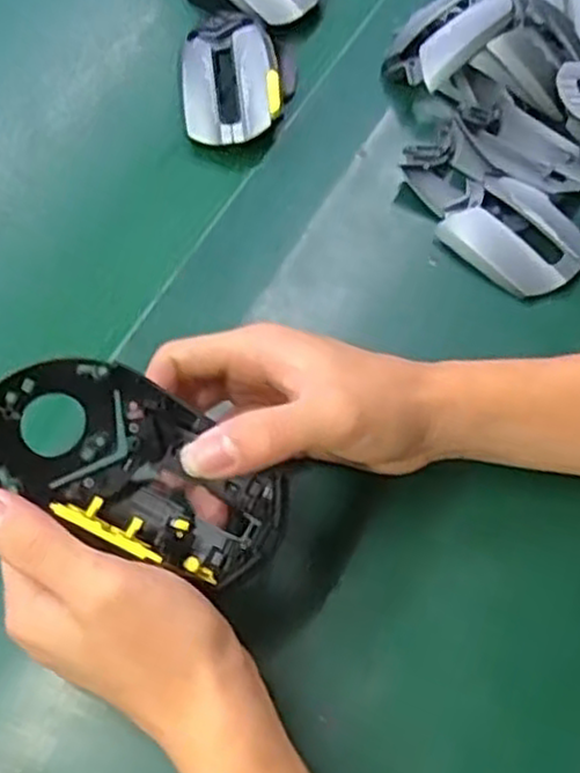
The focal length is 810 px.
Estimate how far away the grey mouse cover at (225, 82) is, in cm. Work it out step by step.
Endpoints: (231, 15), (231, 147)
Physical size ≈ 8.3 cm
Size in the image = 147 - 15 = 132 px
Distance from the camera = focal length × physical size / size in the image = 810 × 8.3 / 132 = 50.9 cm
